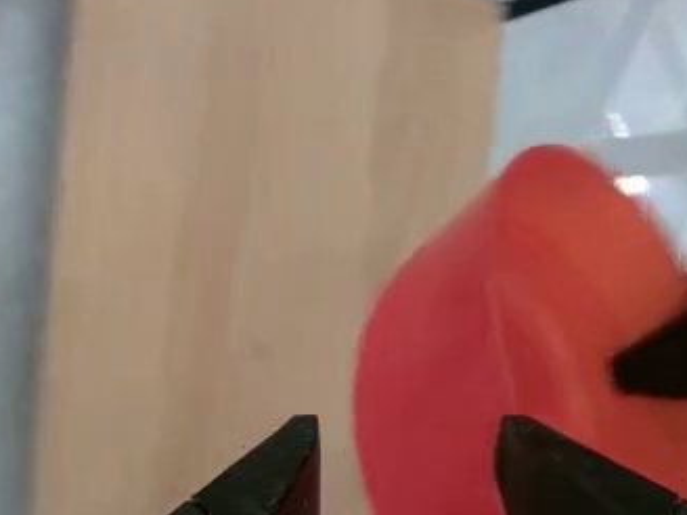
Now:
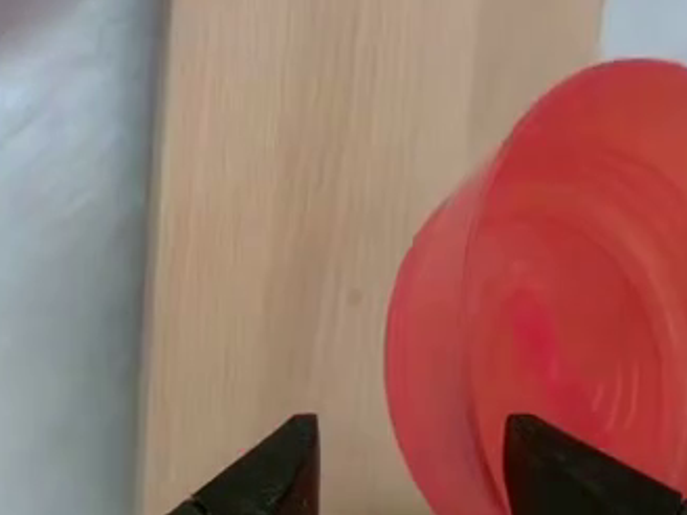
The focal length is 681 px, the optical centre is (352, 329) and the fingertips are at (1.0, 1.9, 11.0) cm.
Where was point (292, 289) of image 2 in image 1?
[194, 340]
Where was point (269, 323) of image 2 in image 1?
[169, 373]
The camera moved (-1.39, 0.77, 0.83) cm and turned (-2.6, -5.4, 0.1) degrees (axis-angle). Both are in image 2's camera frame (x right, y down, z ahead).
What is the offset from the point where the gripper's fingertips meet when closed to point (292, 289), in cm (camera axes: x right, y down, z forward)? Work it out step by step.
Match in image 1: (194, 340)
Lens distortion: small
Corrected for the turn = (194, 340) rotated by (2.6, 5.4, -0.1) degrees = (260, 309)
Shift in x = 260 - 292 = -32 px
Pixels from centre = 260 - 352 = -92 px
Depth = (focal length * move right - pixels from centre * move ahead) / shift = (681 * (-1.39) - (-92) * 0.83) / (-32) = (-946.59 - (-76.36)) / (-32) = -870.23 / (-32) = 27.2 cm
Right of the camera = (x - centre x) * depth / focal length = (292 - 352) * 27.2 / 681 = -2.4 cm
Down from the camera = (y - centre y) * depth / focal length = (289 - 329) * 27.2 / 681 = -1.6 cm
From the fingertips = (right, down, depth) - fingertips = (-2.4, -1.6, 27.2) - (1.0, 1.9, 11.0) = (-3.4, -3.5, 16.2) cm
If I closed now, would that point be between the fingertips? no
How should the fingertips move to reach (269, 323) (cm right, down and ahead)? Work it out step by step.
Match in image 1: (169, 373)
Lens distortion: small
Corrected for the turn = (169, 373) rotated by (2.6, 5.4, -0.1) degrees = (237, 342)
Shift in x = 237 - 269 = -32 px
Pixels from centre = 237 - 352 = -115 px
Depth = (focal length * move right - pixels from centre * move ahead) / shift = (681 * (-1.39) - (-115) * 0.83) / (-32) = (-946.59 - (-95.45)) / (-32) = -851.14 / (-32) = 26.6 cm
Right of the camera = (x - centre x) * depth / focal length = (269 - 352) * 26.6 / 681 = -3.2 cm
Down from the camera = (y - centre y) * depth / focal length = (323 - 329) * 26.6 / 681 = -0.2 cm
From the fingertips = (right, down, depth) - fingertips = (-3.2, -0.2, 26.6) - (1.0, 1.9, 11.0) = (-4.2, -2.1, 15.6) cm
If I closed now, would that point be between the fingertips? no
